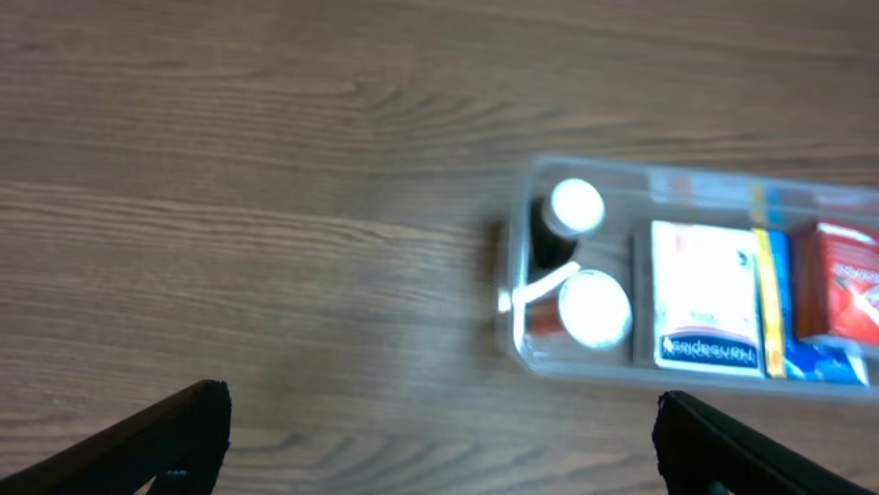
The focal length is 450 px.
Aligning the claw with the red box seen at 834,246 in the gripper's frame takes 28 cm right and 7 cm down.
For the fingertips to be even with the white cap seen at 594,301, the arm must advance 11 cm.
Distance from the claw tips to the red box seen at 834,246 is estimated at 36 cm.
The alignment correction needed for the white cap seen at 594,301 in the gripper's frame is 7 cm right and 4 cm down.
